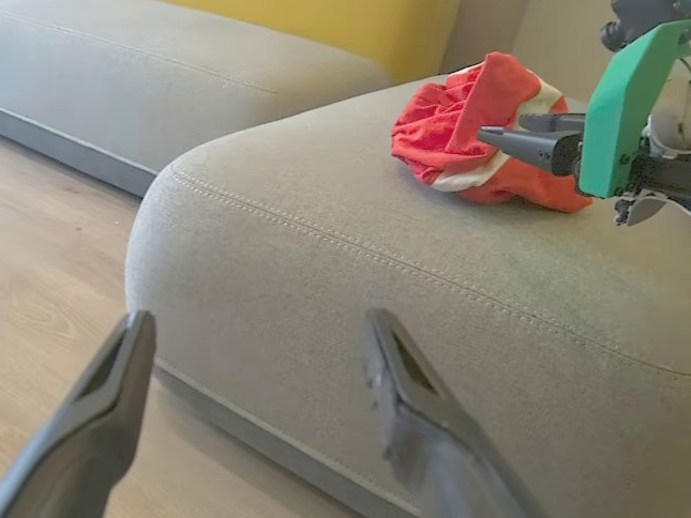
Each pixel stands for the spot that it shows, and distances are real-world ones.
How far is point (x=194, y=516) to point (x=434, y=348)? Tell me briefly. 33.9 cm
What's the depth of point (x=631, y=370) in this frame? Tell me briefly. Close to 39.6 cm.
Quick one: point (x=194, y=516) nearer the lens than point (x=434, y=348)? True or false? False
